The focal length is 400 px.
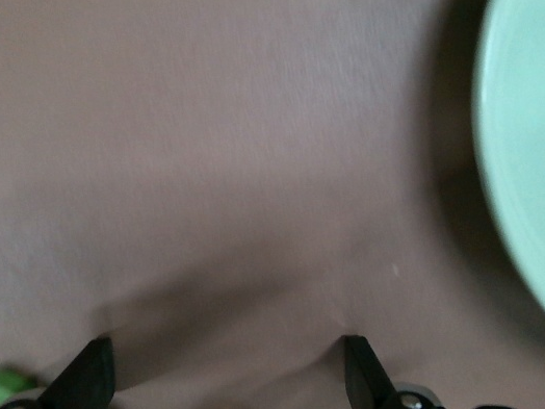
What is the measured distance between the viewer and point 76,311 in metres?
0.140

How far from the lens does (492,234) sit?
14.5 centimetres

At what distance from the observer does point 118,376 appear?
14.3cm

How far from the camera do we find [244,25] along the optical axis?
0.134 m

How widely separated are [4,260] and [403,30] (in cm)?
15.9

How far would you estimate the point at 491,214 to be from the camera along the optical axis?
0.473 ft

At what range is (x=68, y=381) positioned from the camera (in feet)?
0.383

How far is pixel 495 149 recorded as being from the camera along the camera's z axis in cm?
12.4

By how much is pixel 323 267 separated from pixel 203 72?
0.079 metres

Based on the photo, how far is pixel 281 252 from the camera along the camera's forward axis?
14.2 centimetres

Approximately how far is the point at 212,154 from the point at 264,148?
1.8 cm

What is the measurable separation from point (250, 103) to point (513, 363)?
13.4 centimetres

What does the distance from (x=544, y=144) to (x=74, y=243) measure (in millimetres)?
165

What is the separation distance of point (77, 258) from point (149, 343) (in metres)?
0.040

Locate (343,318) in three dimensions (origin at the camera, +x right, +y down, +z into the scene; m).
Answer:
(0.025, 0.041, 0.146)

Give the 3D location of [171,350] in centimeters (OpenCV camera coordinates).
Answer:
(-3.7, 5.2, 14.3)

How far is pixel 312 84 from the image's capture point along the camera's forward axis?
0.137 m

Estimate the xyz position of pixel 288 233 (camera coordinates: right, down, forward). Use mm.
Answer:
(5, 10, 142)
